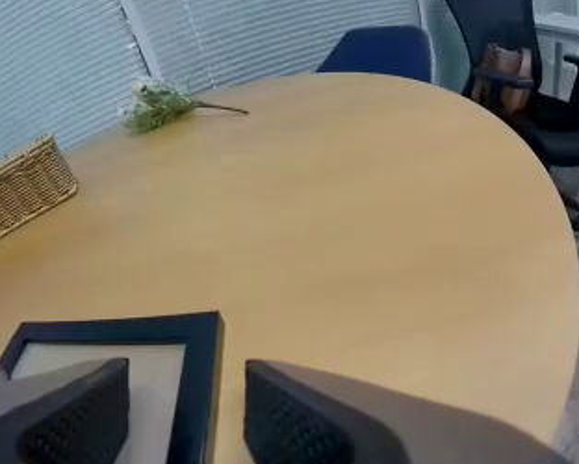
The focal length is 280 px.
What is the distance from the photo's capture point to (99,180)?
357 millimetres

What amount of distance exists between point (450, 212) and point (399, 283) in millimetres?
74

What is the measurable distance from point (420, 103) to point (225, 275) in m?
0.351

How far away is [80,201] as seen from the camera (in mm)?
308

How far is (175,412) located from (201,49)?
0.905 m

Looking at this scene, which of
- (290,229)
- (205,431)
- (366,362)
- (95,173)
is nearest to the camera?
(205,431)

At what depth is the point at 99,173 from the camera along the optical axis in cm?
38.6

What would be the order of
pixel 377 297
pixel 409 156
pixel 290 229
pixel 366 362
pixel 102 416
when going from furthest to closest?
pixel 409 156
pixel 290 229
pixel 377 297
pixel 366 362
pixel 102 416

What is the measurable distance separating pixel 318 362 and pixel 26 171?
42.2 centimetres

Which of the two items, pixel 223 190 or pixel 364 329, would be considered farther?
pixel 223 190

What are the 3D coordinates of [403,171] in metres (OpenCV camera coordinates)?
(0.098, -0.049, 0.242)

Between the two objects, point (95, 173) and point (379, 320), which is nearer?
point (379, 320)

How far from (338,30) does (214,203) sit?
95.9cm

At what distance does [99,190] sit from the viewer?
32.6 centimetres

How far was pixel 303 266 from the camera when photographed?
17.5 centimetres

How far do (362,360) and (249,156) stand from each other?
25.2cm

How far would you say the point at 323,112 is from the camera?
1.301ft

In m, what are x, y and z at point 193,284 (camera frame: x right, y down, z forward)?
(-0.060, 0.035, 0.172)

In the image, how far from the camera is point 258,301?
157 millimetres

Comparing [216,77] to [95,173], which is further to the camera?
[216,77]

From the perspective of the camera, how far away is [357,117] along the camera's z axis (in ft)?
1.166

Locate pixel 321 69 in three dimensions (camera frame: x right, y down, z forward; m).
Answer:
(0.121, -0.479, 0.796)

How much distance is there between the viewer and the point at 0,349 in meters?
0.127
